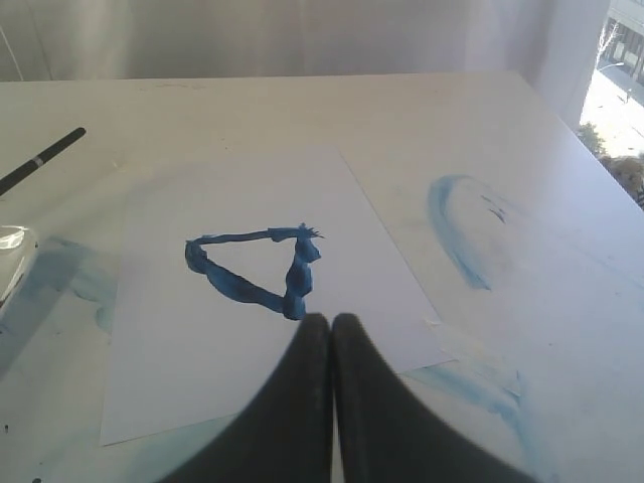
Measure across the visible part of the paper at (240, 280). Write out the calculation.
Real size ≈ 20.9 cm
Endpoints: (114, 312), (394, 243)
Size in pixels = √((394 − 114)² + (312 − 243)²) = 288 px
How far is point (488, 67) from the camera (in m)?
0.730
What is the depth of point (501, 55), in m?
0.719
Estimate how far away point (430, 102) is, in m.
0.614
